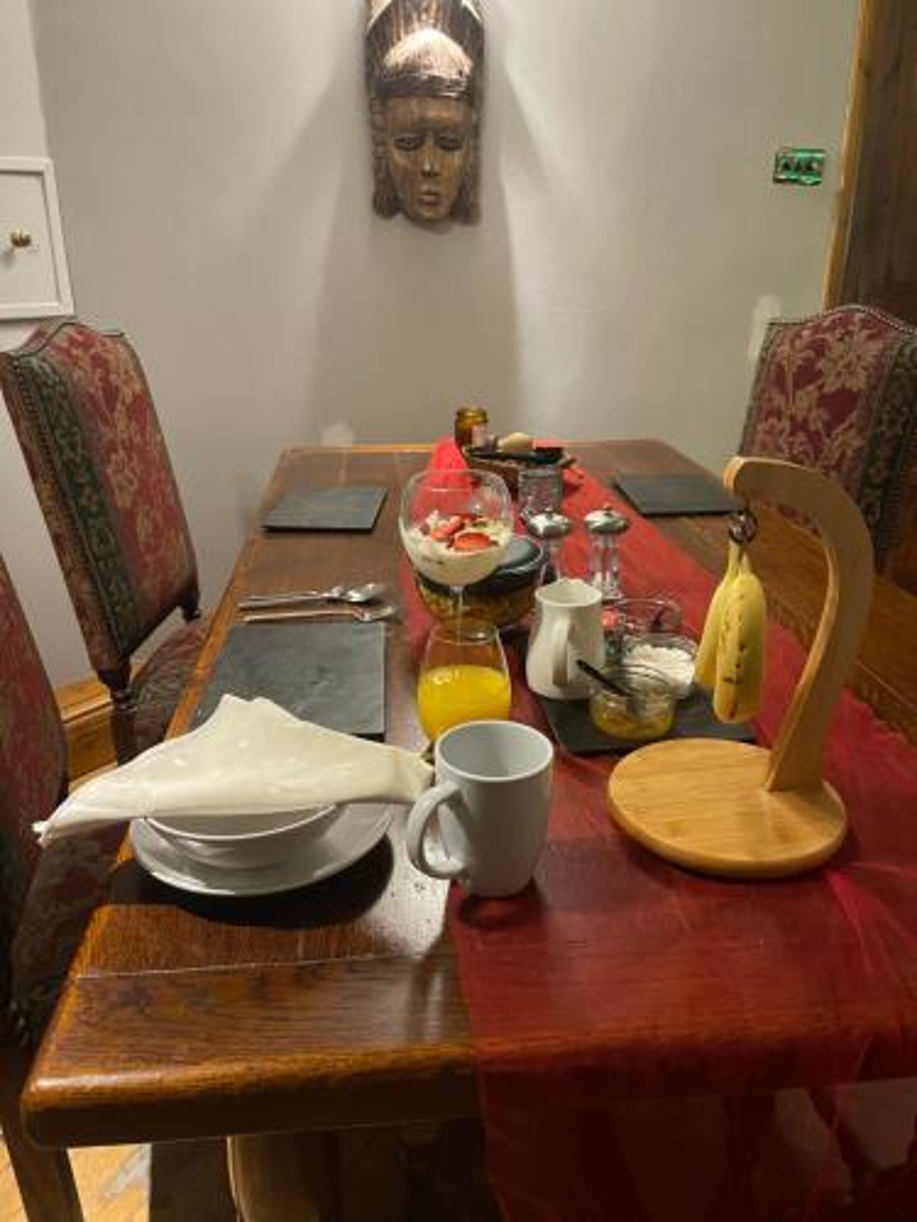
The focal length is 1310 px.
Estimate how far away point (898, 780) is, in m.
1.059
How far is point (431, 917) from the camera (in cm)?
90.9
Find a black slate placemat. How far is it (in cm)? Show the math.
Position in the image: (600, 744)
Opposite edges: (548, 724), (747, 724)
Size in the image = 747 - 548 = 199 px
True size: about 17.3 cm
Depth = focal length * true size / size in the image = 1310 * 17.3 / 199 = 113.9 cm
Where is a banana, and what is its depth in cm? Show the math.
Position in the image: (742, 648)
Opposite edges: (734, 719), (747, 553)
Size in the image = sqrt((747 - 734)^2 + (719 - 553)^2) = 167 px
True size: about 12.3 cm
Depth = focal length * true size / size in the image = 1310 * 12.3 / 167 = 96.5 cm
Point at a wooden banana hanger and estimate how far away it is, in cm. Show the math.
Position in the image: (742, 775)
Opposite edges: (712, 873), (839, 487)
Size in the image = sqrt((839 - 712)^2 + (873 - 487)^2) = 406 px
True size: about 30.4 cm
Depth = focal length * true size / size in the image = 1310 * 30.4 / 406 = 98.1 cm
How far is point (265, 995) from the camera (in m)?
0.845
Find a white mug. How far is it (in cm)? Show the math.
Position in the image: (485, 807)
Opposite edges: (470, 890), (507, 722)
Size in the image = sqrt((507 - 470)^2 + (890 - 722)^2) = 172 px
True size: about 12.0 cm
Depth = focal length * true size / size in the image = 1310 * 12.0 / 172 = 91.4 cm
